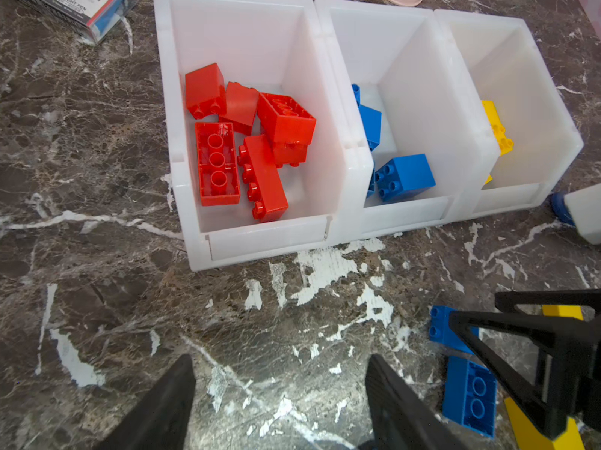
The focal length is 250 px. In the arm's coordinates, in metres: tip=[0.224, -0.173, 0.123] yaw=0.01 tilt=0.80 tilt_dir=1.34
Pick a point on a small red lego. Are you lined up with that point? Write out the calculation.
Small red lego: at (256, 160)
Going straight down, the gripper lands at: (241, 338)
Offset right in the image ≈ 0.003 m
Offset up in the image ≈ 0.130 m
Image right, in the arm's axes = (cos(yaw), sin(yaw)) = (cos(0.01), sin(0.01)) = (1.000, 0.010)
Image up, in the arm's axes = (-sin(yaw), cos(yaw)) = (-0.010, 1.000)
Move = offset right · image right + offset up · image up = 0.003 · (1.000, 0.010) + 0.130 · (-0.010, 1.000) = (0.002, 0.130) m
Target = tip + move = (0.224, -0.173) + (0.002, 0.130) = (0.226, -0.043) m
Distance to move = √(0.002² + 0.130²) = 0.130 m
Lined up (within 0.02 m)? 0.130 ≥ 0.02, so no
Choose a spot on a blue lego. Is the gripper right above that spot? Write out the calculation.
Blue lego: at (471, 386)
Going straight down, the gripper lands at: (241, 338)
Offset right in the image ≈ 0.193 m
Offset up in the image ≈ -0.040 m
Image right, in the arm's axes = (cos(yaw), sin(yaw)) = (cos(0.01), sin(0.01)) = (1.000, 0.010)
Image up, in the arm's axes = (-sin(yaw), cos(yaw)) = (-0.010, 1.000)
Move = offset right · image right + offset up · image up = 0.193 · (1.000, 0.010) + (-0.040) · (-0.010, 1.000) = (0.193, -0.038) m
Target = tip + move = (0.224, -0.173) + (0.193, -0.038) = (0.417, -0.211) m
Distance to move = √(0.193² + (-0.038)²) = 0.197 m
Lined up (within 0.02 m)? 0.197 ≥ 0.02, so no
